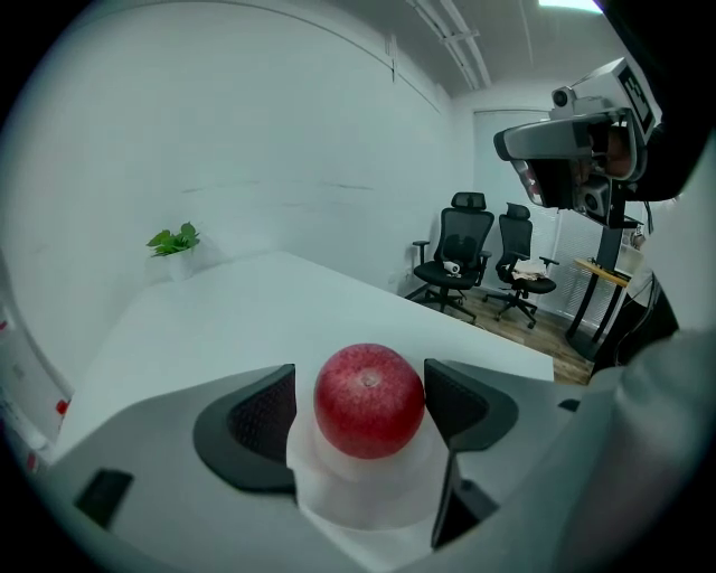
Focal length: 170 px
Which of these two is further from the camera: the point at (304, 191), the point at (431, 152)?
=> That's the point at (431, 152).
depth check: the point at (501, 215) vs the point at (345, 276), which is farther
=> My answer is the point at (501, 215).
Now determine: the point at (223, 203) or the point at (496, 334), which is farther from the camera?
=> The farther one is the point at (496, 334).
The point at (469, 264) is how far from the camera?
=> 151 cm, roughly.
Determine the distance from the point at (304, 191) to the point at (223, 203).
=> ~38 cm
